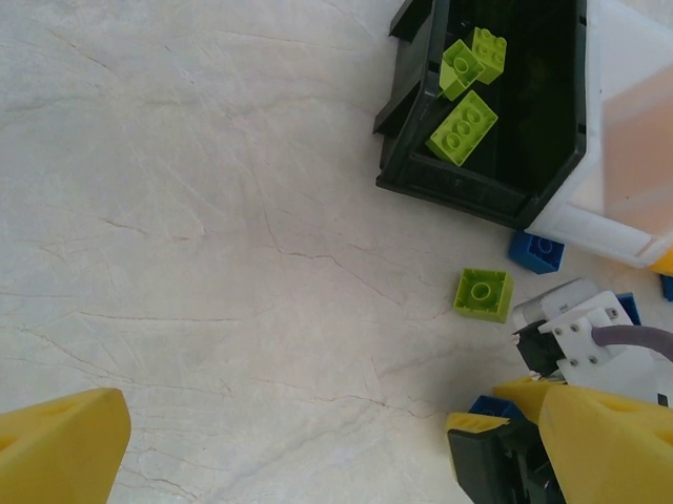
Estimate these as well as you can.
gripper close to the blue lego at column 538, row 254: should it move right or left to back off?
Left
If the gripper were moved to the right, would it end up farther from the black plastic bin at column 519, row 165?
Nope
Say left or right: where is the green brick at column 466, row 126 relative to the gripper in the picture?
Right
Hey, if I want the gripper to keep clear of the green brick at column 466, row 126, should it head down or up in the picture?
Down
